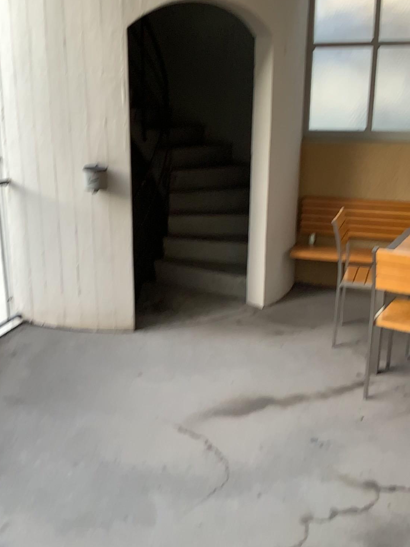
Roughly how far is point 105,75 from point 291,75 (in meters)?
1.51

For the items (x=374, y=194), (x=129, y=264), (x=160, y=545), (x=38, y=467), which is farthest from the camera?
(x=374, y=194)

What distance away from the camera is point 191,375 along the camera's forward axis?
350cm

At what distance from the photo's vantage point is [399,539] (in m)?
2.25

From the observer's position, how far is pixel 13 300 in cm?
427

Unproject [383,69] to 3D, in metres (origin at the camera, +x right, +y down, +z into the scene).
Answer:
(1.44, -1.65, 4.76)

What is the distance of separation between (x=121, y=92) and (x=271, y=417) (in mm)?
2139

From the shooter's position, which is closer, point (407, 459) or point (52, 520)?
point (52, 520)

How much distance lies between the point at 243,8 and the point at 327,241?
205 cm

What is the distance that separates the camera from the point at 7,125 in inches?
152

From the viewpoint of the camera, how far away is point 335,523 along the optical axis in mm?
2328

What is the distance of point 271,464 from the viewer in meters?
2.68

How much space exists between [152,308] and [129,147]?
1322mm

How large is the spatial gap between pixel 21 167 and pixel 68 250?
638 millimetres

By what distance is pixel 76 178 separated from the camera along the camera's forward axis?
383 centimetres

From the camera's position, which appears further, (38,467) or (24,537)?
(38,467)

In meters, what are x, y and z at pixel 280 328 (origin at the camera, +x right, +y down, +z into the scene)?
(0.53, 0.39, 4.23)

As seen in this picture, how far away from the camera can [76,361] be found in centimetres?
363

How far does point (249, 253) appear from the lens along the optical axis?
461cm

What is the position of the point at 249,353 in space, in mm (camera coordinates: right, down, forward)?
(285, 511, 3819)

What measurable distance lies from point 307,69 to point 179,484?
3.44 metres

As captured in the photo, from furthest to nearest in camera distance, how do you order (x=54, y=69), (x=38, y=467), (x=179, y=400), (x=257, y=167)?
(x=257, y=167) > (x=54, y=69) > (x=179, y=400) > (x=38, y=467)

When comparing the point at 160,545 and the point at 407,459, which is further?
the point at 407,459
